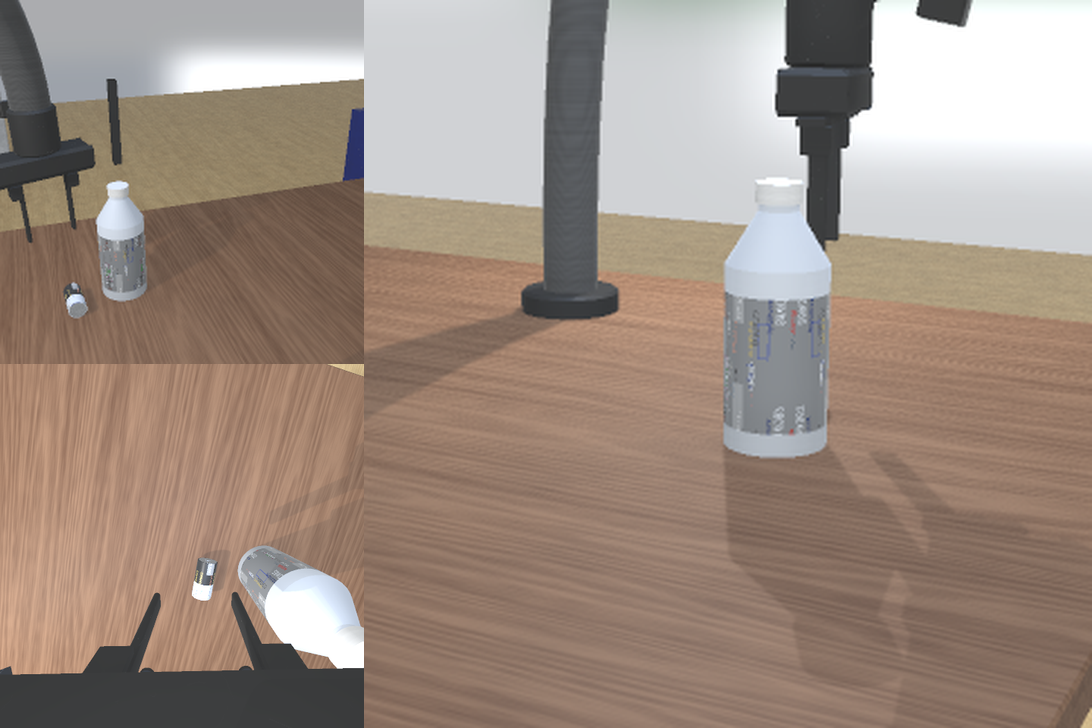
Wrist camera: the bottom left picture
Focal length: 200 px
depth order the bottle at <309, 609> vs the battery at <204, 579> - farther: The battery.
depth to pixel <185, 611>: 29.0cm.
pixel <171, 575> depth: 28.0cm.
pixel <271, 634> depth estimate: 29.2cm.
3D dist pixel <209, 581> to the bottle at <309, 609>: 13.0cm.
